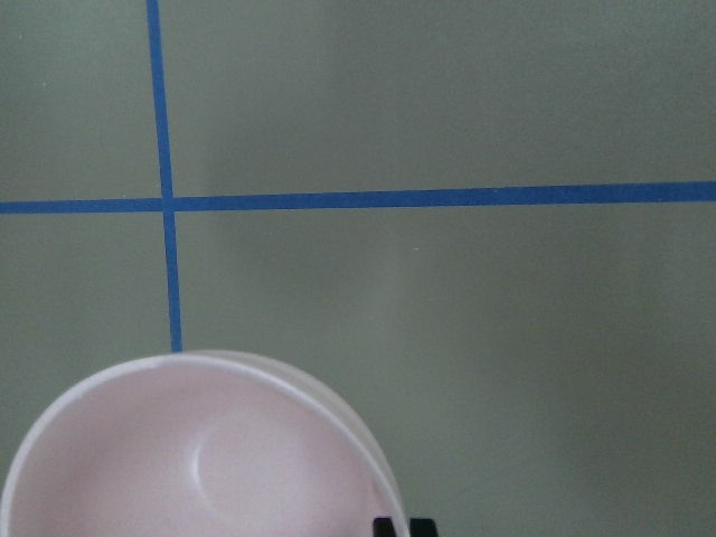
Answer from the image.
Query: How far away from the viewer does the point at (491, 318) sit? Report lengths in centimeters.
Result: 30.4 centimeters
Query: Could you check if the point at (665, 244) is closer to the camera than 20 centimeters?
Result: no
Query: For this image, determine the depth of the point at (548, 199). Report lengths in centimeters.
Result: 28.5 centimeters
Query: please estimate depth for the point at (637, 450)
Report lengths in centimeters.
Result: 28.5 centimeters
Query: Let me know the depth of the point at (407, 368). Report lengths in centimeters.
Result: 32.5 centimeters
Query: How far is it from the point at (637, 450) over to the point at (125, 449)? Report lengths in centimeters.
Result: 26.1 centimeters
